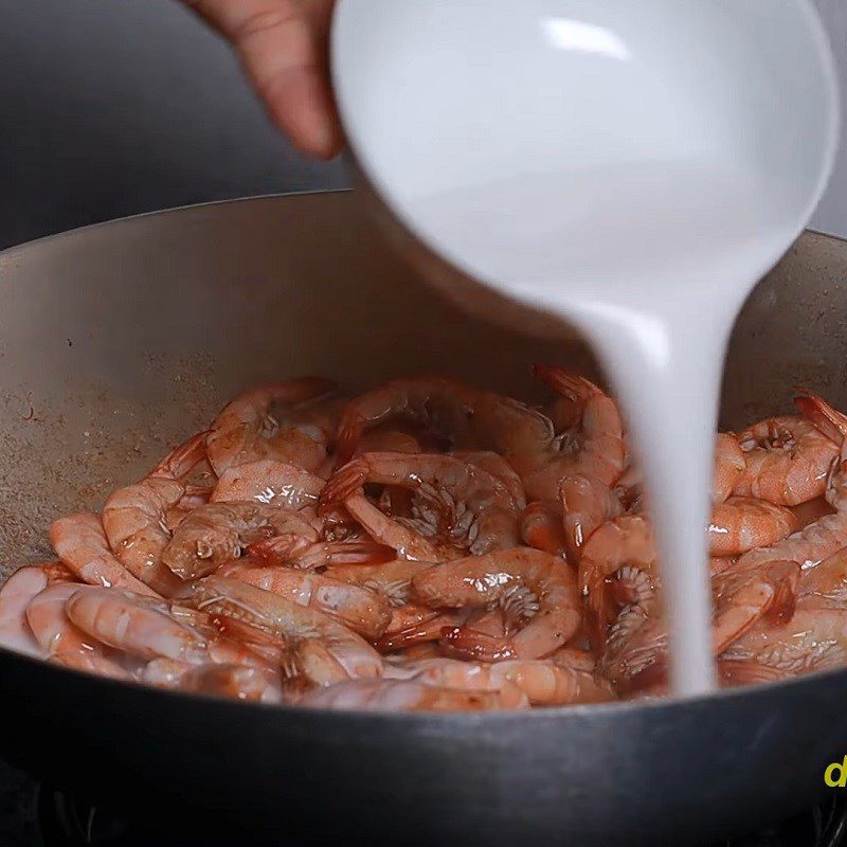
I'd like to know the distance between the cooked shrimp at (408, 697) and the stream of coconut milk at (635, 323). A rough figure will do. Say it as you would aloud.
thirteen centimetres
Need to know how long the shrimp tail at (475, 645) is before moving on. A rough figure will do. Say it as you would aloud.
three centimetres
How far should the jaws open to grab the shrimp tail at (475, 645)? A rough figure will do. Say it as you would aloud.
one centimetre
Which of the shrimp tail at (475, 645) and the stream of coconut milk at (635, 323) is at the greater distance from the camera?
the shrimp tail
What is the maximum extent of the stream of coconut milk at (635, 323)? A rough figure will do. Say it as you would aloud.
sixteen centimetres
